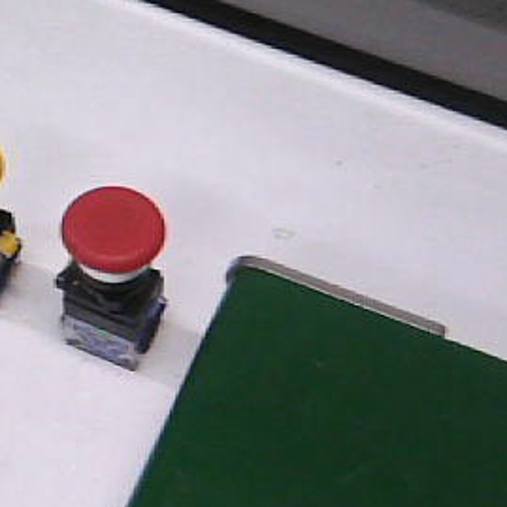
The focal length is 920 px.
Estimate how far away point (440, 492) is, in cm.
29.7
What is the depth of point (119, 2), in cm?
50.2
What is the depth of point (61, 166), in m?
0.439
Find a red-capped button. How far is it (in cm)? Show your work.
Position in the image: (112, 228)
Edge pixels: (63, 229), (164, 229)
Apparent size = 164 - 63 = 101 px
Actual size ≈ 3.6 cm
Depth = focal length × actual size / apparent size = 920 × 3.6 / 101 = 32.8 cm
